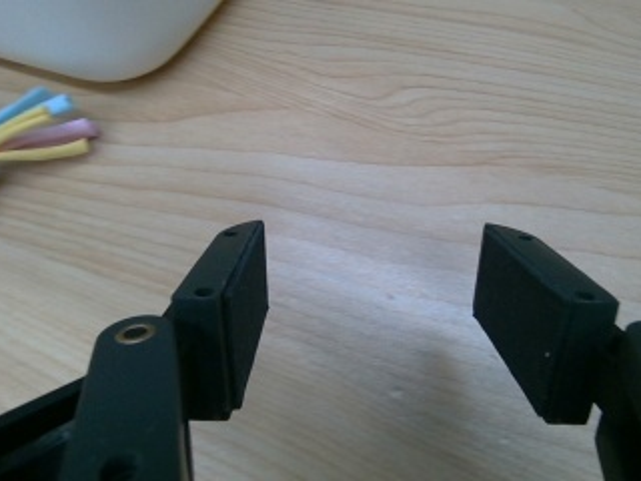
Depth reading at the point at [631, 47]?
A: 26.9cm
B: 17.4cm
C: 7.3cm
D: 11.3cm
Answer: B
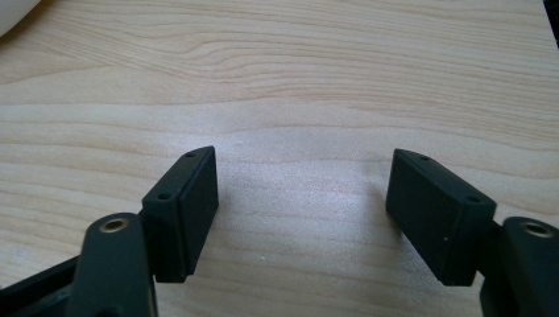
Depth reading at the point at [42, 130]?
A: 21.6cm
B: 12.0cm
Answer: B
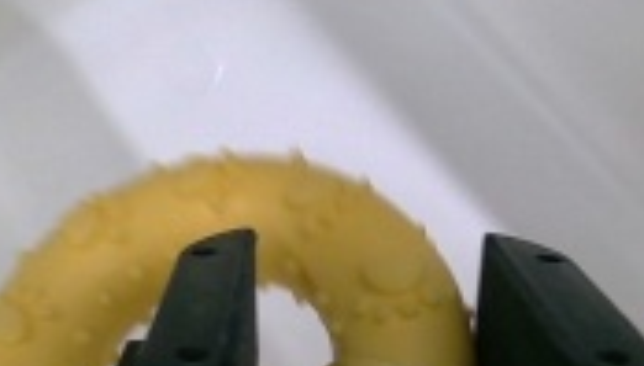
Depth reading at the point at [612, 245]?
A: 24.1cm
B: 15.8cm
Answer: A
